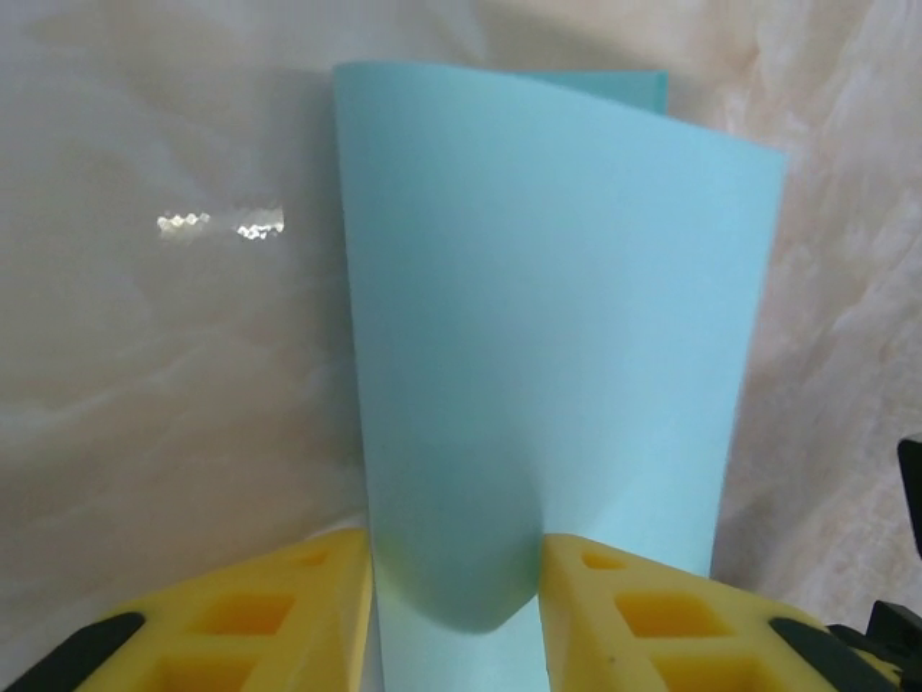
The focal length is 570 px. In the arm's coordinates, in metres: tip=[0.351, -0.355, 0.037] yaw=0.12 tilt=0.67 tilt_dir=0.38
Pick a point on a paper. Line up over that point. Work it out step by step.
Paper: at (558, 244)
Spot straight below the gripper: (456, 558)
Error right in the picture ≈ 0.014 m
Error up in the picture ≈ 0.051 m
Picture right, in the arm's axes = (cos(yaw), sin(yaw)) = (cos(0.12), sin(0.12)) = (0.993, 0.120)
Picture up, in the arm's axes = (-sin(yaw), cos(yaw)) = (-0.120, 0.993)
Move = error right × picture right + error up × picture up = 0.014 × (0.993, 0.120) + 0.051 × (-0.120, 0.993) = (0.008, 0.052) m
Goal = tip + move = (0.351, -0.355) + (0.008, 0.052) = (0.359, -0.303) m
Length of the move = √(0.008² + 0.052²) = 0.053 m
Lined up to begin with (within 0.02 m)? 0.053 ≥ 0.02, so no
